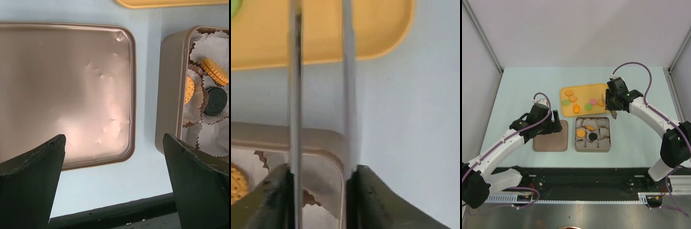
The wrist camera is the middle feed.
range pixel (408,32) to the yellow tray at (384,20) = 19mm.
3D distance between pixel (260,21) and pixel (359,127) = 111mm.
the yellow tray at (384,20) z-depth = 257mm.
